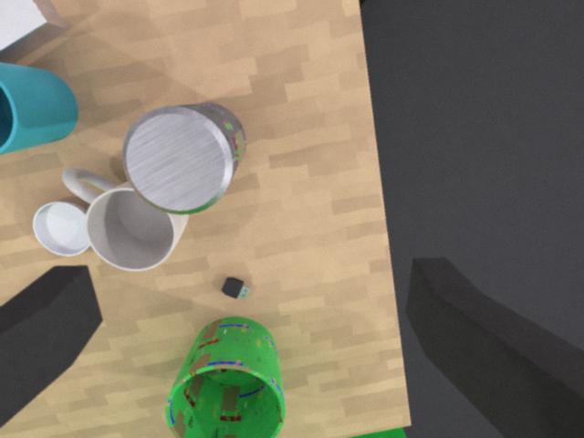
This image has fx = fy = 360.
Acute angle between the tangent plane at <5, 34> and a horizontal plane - 0 degrees
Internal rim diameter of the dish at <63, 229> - 5.1cm
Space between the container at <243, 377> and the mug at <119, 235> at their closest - 9.3cm
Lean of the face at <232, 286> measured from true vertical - 88 degrees
